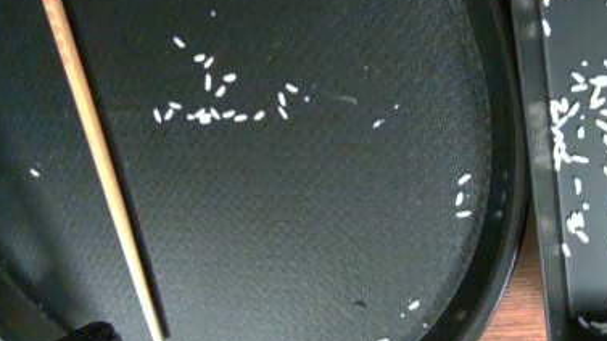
pixel 507,65 depth from viewpoint (centimeters) ... 18.7
line length pixel 53,108 to pixel 355,23 (centimeters) ... 17.5
pixel 601,58 or pixel 355,23 in front ... pixel 601,58
direct distance pixel 499,139–pixel 137,171 (centimeters) ... 18.7
distance pixel 601,58 to pixel 507,65 (centimeters) ... 3.7
pixel 26,229 camera distance (centimeters) ... 33.7
front-most of pixel 53,108, pixel 499,139 ... pixel 499,139
